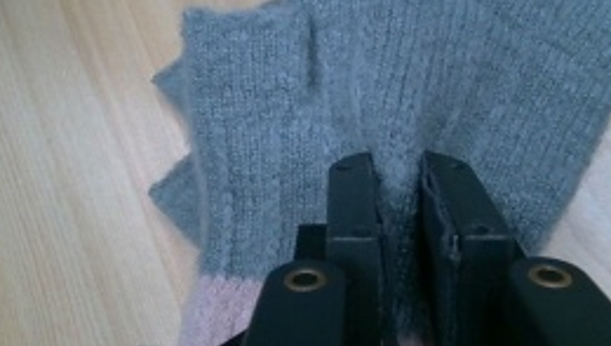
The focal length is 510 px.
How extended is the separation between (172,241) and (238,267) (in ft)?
0.212

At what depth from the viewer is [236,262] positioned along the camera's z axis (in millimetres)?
150

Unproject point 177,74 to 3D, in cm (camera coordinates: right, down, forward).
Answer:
(-5.0, -3.9, 20.5)

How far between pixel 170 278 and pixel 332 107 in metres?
0.110

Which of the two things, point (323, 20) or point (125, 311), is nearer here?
point (323, 20)

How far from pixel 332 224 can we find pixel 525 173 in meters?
0.067

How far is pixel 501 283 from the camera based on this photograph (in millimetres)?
73

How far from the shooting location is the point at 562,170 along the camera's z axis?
0.399 ft

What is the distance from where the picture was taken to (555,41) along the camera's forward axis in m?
0.124

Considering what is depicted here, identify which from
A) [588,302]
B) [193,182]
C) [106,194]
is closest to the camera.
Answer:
[588,302]

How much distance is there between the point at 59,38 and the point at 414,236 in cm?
19.3

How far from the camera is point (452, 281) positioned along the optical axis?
0.244 ft

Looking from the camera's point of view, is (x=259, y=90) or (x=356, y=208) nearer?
(x=356, y=208)

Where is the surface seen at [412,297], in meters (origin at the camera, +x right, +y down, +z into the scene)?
(0.022, 0.026, 0.104)

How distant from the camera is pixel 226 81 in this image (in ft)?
0.446

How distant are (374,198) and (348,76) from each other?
0.049 m

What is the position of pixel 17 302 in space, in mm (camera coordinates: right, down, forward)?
(-112, 51, 212)

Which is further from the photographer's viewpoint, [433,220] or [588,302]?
[433,220]

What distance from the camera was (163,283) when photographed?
0.667 feet

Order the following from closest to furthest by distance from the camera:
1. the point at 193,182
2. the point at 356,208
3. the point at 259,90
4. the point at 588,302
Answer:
the point at 588,302 → the point at 356,208 → the point at 259,90 → the point at 193,182

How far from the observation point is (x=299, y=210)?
13.6 cm

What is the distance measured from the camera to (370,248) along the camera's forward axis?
2.95 inches

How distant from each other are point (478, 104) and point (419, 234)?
4.1 cm
